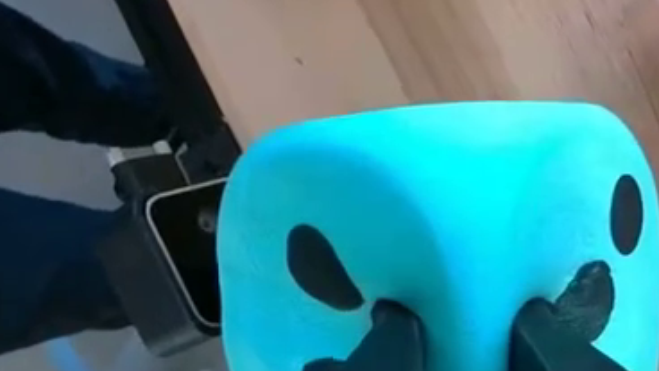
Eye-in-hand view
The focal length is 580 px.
The camera is separated from the spot at pixel (136, 230) by 167 millimetres.
The depth of the spot at pixel (360, 289) is 100 millimetres.
The spot at pixel (360, 289) lies at a distance from the spot at pixel (505, 9) of about 88 millimetres.
The spot at pixel (597, 223) lies at roughly 101 millimetres from the camera.
